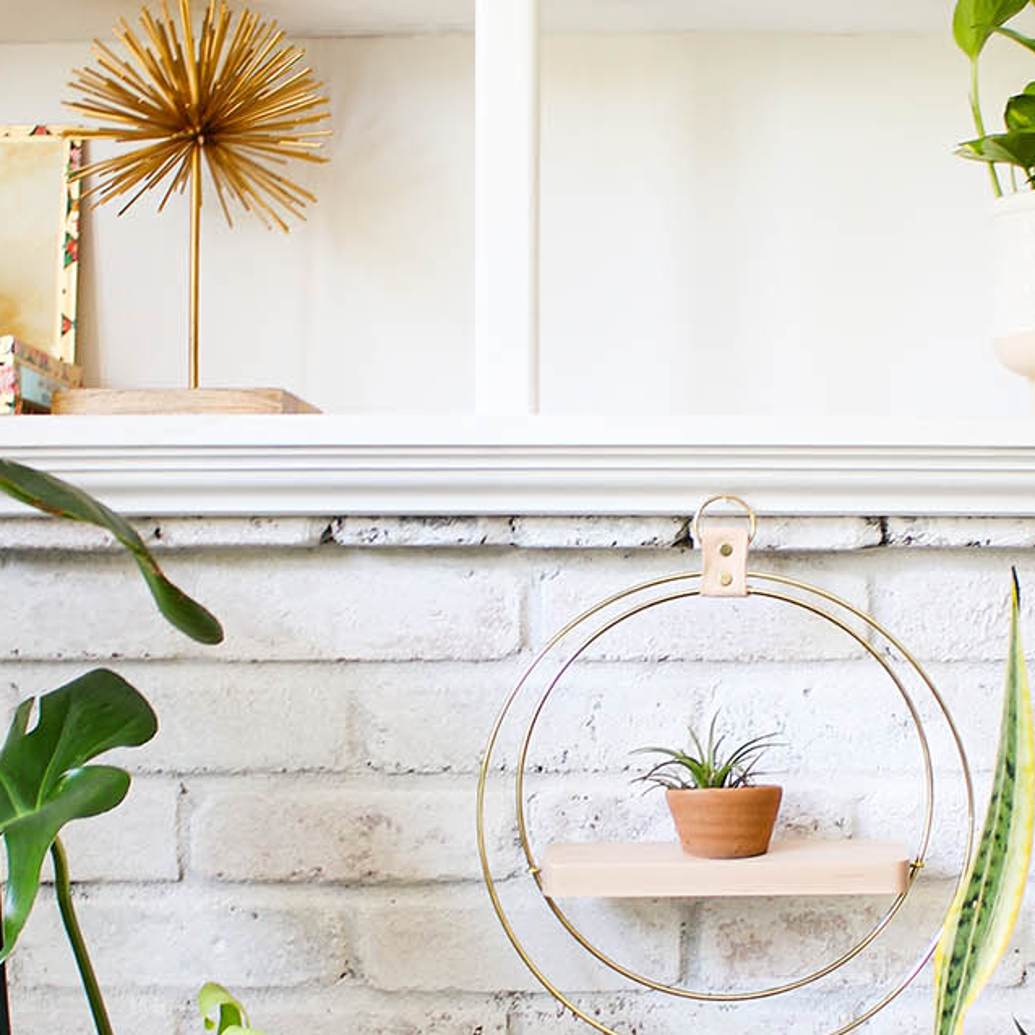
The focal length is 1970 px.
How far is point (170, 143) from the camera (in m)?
1.195
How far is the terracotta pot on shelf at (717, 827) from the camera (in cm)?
102.0
